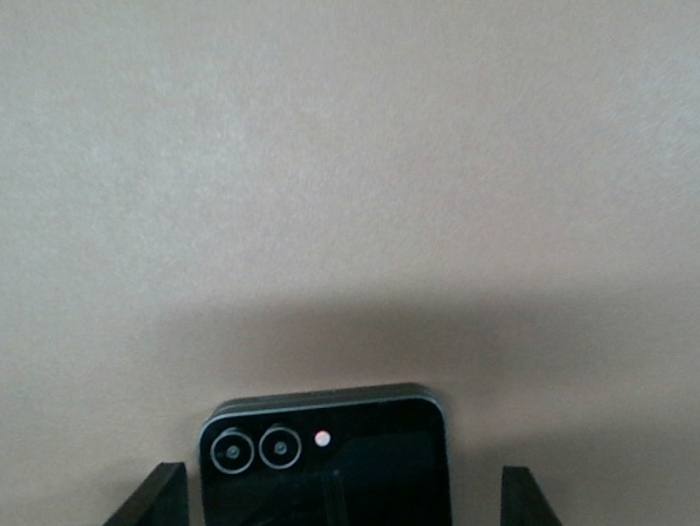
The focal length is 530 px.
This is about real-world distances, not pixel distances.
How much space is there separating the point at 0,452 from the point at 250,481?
0.07 m

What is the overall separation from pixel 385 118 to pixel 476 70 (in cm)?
3.2

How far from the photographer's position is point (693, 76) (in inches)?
6.44

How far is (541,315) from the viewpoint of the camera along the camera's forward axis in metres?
0.16

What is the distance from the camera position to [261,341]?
16.0 centimetres

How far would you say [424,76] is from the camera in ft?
0.53

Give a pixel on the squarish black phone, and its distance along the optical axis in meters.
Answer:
(330, 497), 0.147 meters

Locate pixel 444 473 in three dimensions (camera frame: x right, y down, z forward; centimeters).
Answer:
(2.7, 6.1, 15.0)

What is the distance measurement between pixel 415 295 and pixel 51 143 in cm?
11.4

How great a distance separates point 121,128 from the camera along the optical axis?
0.16m

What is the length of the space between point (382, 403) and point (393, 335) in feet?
0.07

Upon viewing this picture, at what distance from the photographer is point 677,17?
163mm

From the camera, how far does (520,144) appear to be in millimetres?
162

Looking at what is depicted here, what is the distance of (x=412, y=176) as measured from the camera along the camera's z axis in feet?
0.53

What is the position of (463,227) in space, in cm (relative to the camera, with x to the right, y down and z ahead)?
(3.5, -1.1, 16.2)
